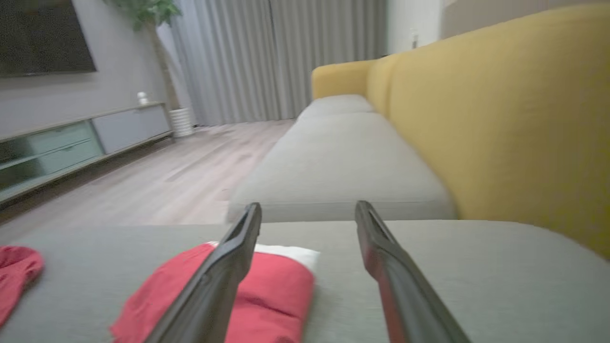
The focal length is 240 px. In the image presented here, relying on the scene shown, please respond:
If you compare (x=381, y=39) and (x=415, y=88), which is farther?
(x=381, y=39)

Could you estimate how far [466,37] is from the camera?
598mm

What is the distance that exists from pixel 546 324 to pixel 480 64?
0.48 meters

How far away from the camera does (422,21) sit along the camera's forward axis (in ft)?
5.37

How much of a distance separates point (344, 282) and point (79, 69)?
2960 mm

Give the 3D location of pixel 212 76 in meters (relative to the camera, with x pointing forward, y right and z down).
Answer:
(3.481, -1.383, -1.710)

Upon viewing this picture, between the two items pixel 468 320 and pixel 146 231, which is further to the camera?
pixel 146 231

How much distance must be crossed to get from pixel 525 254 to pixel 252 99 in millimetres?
3731

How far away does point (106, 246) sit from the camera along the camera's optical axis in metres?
0.40

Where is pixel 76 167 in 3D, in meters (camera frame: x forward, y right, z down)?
(1.773, -1.783, -0.183)

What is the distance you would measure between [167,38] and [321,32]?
2.14 metres

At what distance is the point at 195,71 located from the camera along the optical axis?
3472 mm

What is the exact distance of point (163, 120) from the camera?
266.2 cm

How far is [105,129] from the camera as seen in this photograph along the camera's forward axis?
2000mm

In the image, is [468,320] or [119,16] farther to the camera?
[119,16]

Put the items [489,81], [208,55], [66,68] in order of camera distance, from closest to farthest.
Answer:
1. [489,81]
2. [66,68]
3. [208,55]

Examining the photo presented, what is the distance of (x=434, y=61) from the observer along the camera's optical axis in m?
0.73

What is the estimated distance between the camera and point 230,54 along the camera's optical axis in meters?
3.33

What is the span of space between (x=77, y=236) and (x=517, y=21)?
974 millimetres

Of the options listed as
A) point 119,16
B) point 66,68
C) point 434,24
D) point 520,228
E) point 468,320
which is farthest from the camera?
point 119,16

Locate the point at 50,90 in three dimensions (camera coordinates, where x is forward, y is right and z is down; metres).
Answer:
(1.854, -2.140, -0.845)

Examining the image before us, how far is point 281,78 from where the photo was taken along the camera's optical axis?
11.063 feet

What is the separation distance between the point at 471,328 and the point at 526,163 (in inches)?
13.81
